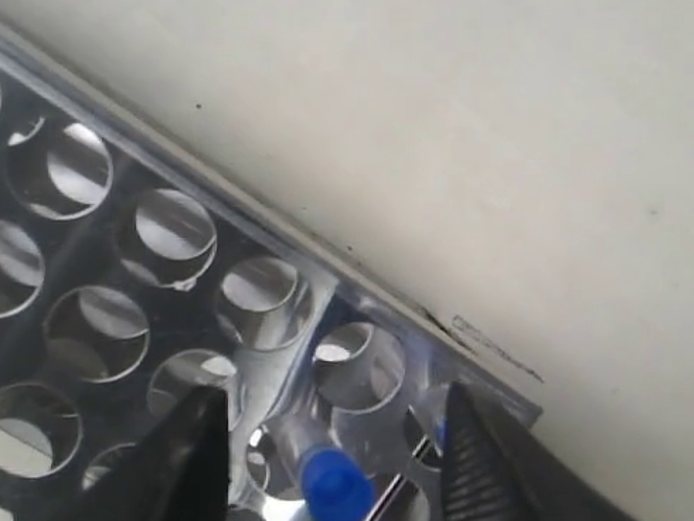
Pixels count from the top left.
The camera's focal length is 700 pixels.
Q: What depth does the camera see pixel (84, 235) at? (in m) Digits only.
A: 0.150
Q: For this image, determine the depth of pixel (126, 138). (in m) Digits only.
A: 0.147
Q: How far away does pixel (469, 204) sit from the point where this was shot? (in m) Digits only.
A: 0.250
